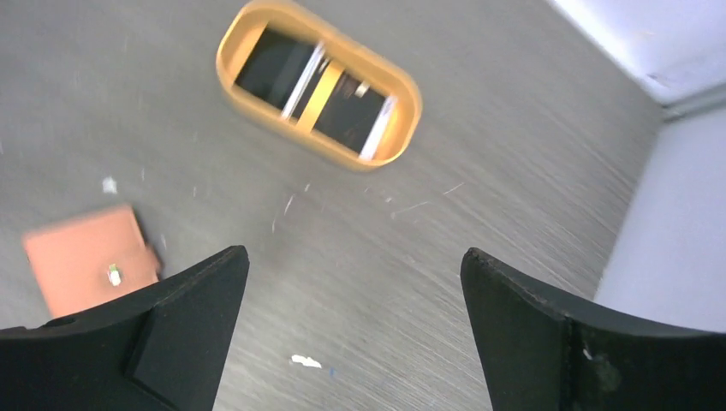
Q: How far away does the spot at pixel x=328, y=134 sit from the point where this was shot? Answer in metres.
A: 0.364
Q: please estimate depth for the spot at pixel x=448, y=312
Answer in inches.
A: 15.6
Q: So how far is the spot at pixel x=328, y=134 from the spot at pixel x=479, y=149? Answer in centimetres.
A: 18.5
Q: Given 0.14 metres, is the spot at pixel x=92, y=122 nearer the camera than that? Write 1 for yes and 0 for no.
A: 0
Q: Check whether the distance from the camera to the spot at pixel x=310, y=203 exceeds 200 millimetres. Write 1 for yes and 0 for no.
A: 1
